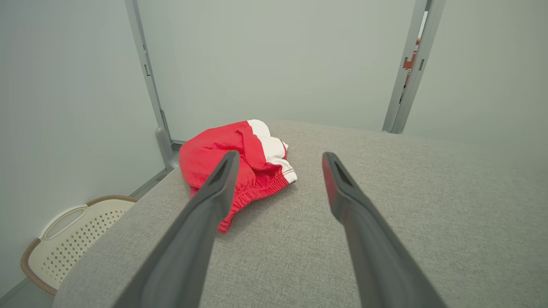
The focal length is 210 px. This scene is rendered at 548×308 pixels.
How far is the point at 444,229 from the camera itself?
23.4cm

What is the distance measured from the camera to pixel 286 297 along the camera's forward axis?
0.186 metres

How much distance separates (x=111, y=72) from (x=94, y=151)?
222 millimetres

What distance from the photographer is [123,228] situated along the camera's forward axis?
25.6cm

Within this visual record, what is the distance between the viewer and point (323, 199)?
278mm

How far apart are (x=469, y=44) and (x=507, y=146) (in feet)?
1.288

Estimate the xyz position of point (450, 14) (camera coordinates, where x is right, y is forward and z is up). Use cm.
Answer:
(50.6, 57.6, 38.2)

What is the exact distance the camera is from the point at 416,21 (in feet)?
1.992

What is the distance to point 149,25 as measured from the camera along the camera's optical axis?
79.2 centimetres

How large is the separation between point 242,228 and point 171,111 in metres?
0.877

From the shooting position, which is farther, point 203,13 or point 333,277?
point 203,13

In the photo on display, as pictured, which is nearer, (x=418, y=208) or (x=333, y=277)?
(x=333, y=277)

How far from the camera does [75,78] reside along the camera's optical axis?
48.0 cm

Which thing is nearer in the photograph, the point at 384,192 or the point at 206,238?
the point at 206,238

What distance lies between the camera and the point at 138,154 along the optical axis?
0.685m

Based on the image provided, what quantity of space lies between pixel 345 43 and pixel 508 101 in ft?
1.807

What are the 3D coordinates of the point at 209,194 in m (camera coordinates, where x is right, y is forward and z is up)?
(-0.024, 0.077, -0.018)

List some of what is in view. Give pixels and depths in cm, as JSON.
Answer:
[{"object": "basket", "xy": [72, 239], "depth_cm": 50.8}]
